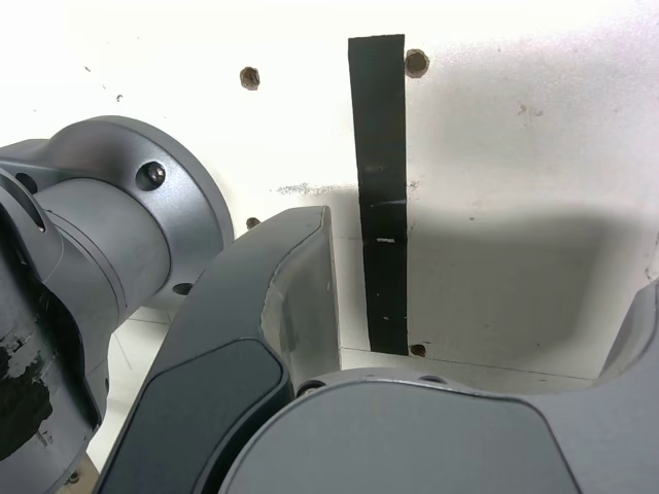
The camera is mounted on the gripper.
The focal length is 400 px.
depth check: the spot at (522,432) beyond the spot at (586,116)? No
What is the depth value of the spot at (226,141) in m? About 0.175 m
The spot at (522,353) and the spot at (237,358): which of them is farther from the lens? The spot at (522,353)
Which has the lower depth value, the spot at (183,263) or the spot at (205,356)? The spot at (205,356)
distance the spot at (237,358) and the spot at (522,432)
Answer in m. About 0.046 m
